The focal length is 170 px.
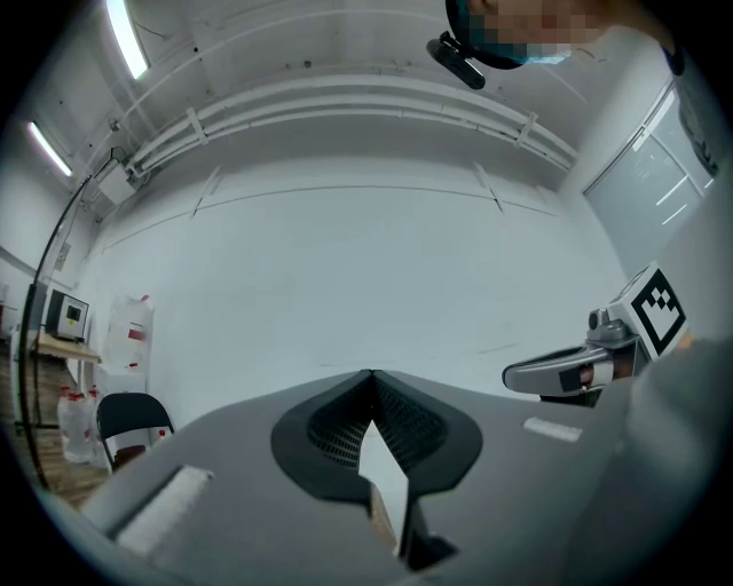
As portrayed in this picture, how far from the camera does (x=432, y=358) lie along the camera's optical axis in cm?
70.6

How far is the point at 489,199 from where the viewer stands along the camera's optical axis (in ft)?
3.596

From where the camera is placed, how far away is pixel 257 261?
832 mm

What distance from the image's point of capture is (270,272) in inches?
31.99

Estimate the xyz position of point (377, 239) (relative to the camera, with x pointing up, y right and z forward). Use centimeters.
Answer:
(27.5, 4.9, 90.1)

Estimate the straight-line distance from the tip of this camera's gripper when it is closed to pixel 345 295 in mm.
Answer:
690

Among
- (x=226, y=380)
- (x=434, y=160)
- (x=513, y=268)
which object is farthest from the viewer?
(x=434, y=160)

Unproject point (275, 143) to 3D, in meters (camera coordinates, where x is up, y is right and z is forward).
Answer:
(1.503, -0.942, 1.311)

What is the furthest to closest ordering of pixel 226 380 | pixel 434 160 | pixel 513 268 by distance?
pixel 434 160, pixel 513 268, pixel 226 380

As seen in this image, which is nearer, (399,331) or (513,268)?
(399,331)

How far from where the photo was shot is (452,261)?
34.68 inches

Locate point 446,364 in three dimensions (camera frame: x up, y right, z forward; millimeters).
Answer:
(-328, 347, 698)

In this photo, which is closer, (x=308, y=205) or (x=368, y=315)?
(x=368, y=315)

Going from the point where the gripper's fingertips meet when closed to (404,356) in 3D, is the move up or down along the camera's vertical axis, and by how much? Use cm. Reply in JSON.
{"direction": "down", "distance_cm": 22.9}

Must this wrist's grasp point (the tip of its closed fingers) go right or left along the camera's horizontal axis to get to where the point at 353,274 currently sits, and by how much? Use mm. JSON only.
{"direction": "left", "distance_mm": 80}

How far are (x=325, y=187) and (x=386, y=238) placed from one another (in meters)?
0.571

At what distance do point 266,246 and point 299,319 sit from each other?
47.3cm

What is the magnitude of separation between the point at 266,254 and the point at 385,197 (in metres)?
0.789

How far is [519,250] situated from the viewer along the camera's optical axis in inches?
37.35

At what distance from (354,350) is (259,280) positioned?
1.934ft

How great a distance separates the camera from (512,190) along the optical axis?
1211 mm

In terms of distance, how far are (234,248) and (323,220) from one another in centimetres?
56.1

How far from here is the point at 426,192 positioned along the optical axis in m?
1.054

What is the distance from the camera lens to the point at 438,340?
28.99 inches

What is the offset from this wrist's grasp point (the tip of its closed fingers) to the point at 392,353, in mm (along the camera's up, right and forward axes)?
(-213, 95, 600)

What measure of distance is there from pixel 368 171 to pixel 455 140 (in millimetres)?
1306

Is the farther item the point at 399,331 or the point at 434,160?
the point at 434,160
